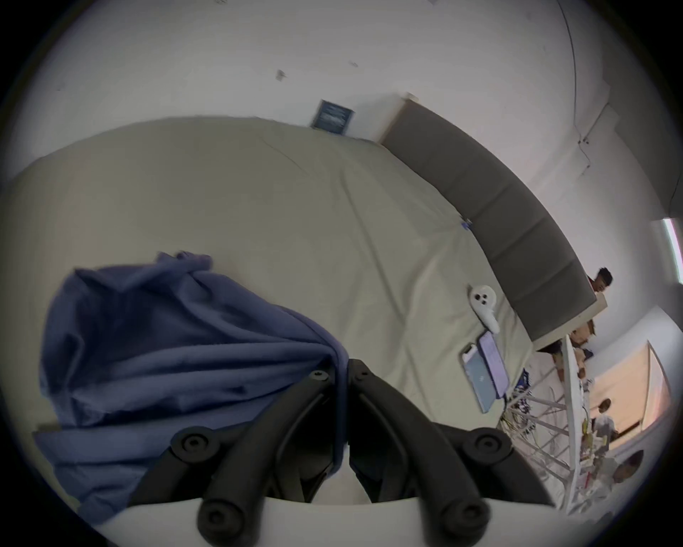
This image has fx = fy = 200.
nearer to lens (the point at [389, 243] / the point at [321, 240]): The point at [321, 240].
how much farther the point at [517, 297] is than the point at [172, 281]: 14.1 inches.
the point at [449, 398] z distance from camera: 9.0 inches.
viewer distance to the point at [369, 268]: 11.1 inches.
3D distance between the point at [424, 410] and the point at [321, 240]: 10.5 inches.
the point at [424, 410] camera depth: 8.1 inches.
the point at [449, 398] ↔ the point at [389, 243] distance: 10.3 inches.
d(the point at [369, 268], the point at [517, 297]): 22.9 inches.
